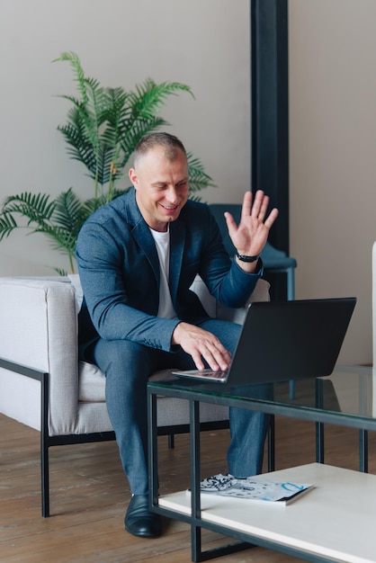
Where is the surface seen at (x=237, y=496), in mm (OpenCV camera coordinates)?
(108, 464, 1758)

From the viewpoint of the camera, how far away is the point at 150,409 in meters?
1.80

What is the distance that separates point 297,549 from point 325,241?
3786 mm

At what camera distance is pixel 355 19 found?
520cm

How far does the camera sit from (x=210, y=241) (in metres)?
2.50

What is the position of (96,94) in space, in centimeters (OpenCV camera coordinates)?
(-43, -87, 381)

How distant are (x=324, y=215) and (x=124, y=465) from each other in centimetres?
338

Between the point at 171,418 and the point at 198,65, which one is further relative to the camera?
the point at 198,65

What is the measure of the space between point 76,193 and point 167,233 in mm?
1835

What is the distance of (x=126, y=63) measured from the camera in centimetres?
427

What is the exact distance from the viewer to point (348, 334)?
5.33 m

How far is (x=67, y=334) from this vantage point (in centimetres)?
221

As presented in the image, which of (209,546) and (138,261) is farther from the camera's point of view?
(138,261)

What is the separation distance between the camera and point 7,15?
3.86 meters

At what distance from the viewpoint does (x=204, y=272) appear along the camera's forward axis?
8.29ft

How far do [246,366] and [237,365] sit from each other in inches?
1.1

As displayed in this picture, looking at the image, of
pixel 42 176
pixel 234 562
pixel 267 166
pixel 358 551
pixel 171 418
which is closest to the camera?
pixel 358 551

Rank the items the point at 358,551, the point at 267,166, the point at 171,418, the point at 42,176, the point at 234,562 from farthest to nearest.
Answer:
the point at 267,166 > the point at 42,176 > the point at 171,418 > the point at 234,562 > the point at 358,551

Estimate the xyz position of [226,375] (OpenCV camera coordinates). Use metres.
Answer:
(0.08, 0.21, 1.81)

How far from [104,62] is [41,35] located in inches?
14.4

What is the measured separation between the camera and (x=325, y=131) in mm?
5102

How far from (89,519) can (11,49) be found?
254cm

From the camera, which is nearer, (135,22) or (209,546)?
(209,546)
